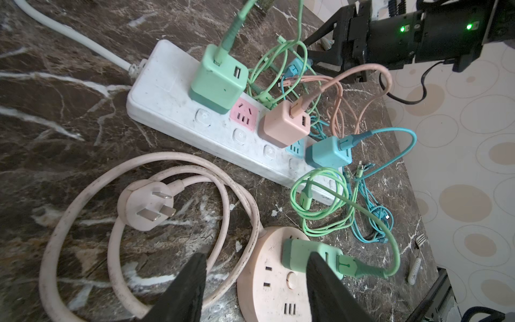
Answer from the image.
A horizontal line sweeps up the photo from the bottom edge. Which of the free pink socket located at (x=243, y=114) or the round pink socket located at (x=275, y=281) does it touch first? the round pink socket
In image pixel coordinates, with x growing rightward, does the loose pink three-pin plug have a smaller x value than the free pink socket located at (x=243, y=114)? yes
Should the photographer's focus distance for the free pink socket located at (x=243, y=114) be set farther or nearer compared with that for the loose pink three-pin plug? farther
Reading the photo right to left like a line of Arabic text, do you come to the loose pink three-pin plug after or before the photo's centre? after
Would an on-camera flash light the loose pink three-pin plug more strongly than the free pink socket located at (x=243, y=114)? yes
